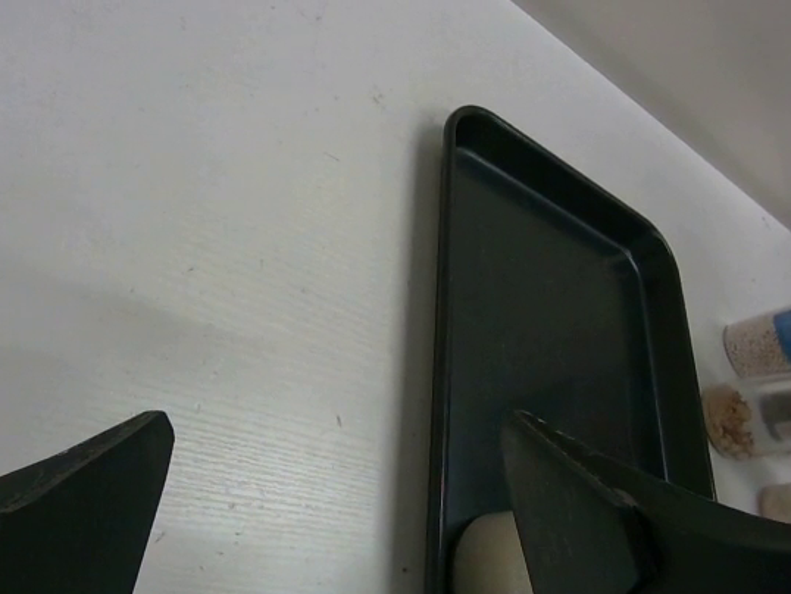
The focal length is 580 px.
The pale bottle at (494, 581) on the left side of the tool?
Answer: No
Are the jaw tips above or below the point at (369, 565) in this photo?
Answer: Above
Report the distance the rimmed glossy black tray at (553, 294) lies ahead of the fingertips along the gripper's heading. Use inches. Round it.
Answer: 8
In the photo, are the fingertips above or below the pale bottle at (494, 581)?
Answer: Above
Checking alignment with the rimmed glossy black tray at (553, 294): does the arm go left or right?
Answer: right
